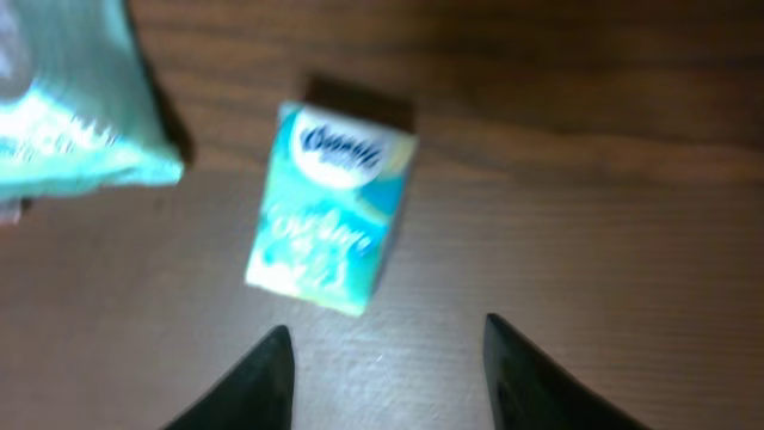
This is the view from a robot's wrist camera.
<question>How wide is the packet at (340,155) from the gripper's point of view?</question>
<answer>2.0 in.</answer>
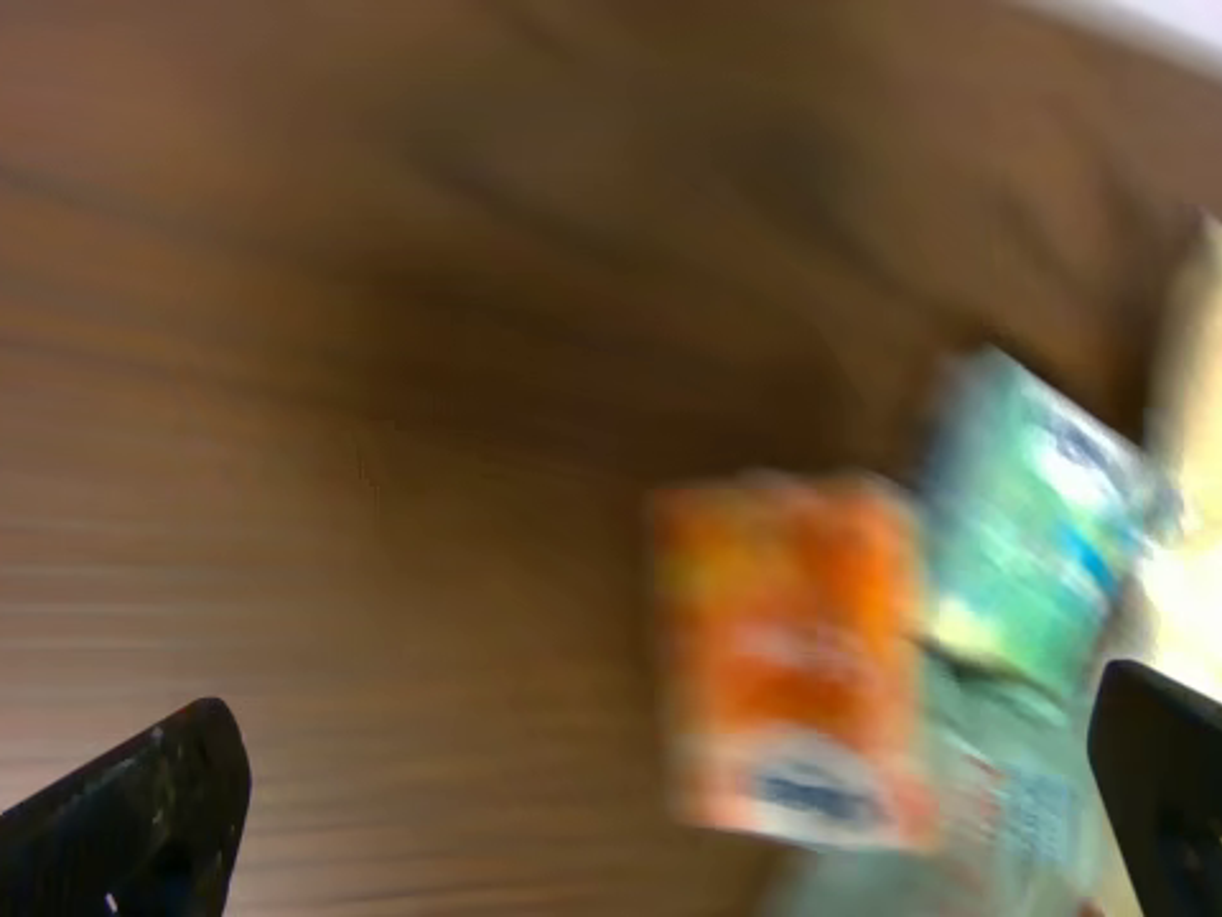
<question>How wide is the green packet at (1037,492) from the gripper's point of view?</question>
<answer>2.1 in.</answer>
